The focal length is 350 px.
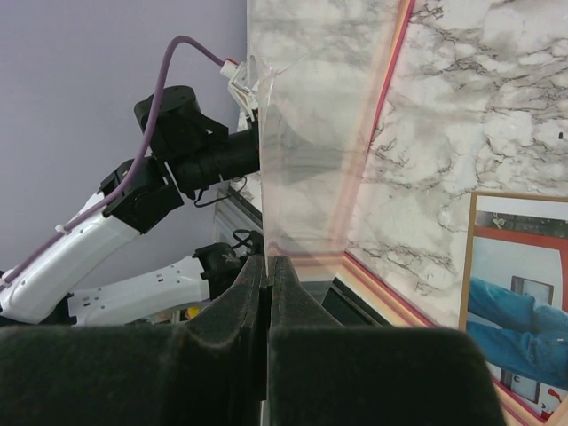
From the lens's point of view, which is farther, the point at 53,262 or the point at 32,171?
the point at 32,171

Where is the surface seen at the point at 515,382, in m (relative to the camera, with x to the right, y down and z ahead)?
(0.210, 0.154, 0.316)

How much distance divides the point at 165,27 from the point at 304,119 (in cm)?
39.8

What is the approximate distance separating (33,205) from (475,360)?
0.80 meters

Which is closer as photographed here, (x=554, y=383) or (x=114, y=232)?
(x=554, y=383)

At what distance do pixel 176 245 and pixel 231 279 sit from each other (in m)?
0.35

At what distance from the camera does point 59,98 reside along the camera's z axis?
0.61 meters

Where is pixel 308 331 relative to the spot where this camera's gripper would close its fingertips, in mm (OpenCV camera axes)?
(8, -8, -115)

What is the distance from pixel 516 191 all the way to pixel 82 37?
0.69 m

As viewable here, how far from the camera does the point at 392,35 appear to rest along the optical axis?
1.343 feet

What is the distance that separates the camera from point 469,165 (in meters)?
0.34

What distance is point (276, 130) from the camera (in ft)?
1.44

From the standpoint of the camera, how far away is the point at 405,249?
0.41m

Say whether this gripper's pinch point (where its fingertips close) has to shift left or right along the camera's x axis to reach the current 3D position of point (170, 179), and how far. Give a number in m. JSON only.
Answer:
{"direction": "left", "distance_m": 0.132}

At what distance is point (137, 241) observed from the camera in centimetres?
81.2

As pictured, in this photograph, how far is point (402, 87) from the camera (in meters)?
0.40

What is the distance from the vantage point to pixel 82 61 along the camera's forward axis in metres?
0.61

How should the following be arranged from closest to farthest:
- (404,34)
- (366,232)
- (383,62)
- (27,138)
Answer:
(404,34), (383,62), (366,232), (27,138)

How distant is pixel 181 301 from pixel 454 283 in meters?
0.39

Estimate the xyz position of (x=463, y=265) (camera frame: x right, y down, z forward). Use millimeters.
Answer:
(183, 52, 356)

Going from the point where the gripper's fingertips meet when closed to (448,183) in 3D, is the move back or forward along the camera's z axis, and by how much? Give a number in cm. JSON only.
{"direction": "forward", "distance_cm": 21.5}

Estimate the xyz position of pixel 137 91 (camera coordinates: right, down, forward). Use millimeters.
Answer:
(-290, -239, 671)

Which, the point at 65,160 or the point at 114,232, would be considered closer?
the point at 114,232

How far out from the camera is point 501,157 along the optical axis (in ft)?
1.05

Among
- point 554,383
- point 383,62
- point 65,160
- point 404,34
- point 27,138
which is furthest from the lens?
point 65,160

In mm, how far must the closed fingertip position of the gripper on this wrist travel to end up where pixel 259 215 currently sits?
554

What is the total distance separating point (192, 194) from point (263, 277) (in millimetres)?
357
